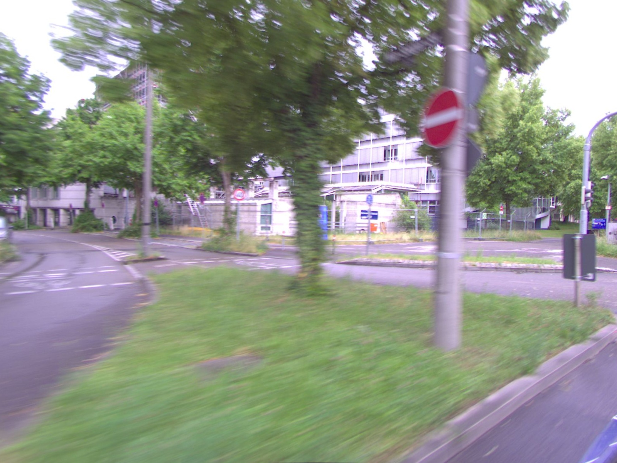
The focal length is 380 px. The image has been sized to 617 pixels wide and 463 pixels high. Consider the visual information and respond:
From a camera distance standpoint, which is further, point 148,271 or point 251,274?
point 148,271

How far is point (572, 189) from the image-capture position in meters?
41.7

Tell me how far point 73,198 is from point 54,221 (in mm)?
15070

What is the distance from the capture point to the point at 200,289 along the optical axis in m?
7.00

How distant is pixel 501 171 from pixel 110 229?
37.3m

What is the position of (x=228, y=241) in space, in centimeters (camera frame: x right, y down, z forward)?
(-401, 50, 1933)

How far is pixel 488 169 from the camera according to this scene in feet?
104

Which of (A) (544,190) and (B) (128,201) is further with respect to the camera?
(B) (128,201)

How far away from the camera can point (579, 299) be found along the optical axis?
25.3 feet

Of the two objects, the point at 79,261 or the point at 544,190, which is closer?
the point at 79,261

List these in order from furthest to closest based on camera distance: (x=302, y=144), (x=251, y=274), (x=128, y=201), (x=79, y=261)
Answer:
(x=128, y=201), (x=79, y=261), (x=251, y=274), (x=302, y=144)

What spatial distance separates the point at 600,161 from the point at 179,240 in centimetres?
2752

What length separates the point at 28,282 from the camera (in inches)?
382

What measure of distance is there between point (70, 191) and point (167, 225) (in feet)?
58.8

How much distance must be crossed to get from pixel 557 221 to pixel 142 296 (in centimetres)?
8591

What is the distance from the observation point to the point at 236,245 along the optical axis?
61.7ft

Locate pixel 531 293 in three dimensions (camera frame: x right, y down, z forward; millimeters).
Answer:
(4947, 1331, 8387)

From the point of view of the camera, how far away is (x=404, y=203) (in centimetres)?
3956

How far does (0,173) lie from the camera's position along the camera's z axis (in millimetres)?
24163

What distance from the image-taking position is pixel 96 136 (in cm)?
2600

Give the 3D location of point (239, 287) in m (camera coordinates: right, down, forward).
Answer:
(-1.26, 0.99, 7.08)

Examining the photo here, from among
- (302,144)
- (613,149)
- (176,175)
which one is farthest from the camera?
(176,175)

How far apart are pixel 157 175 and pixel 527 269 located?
2424cm
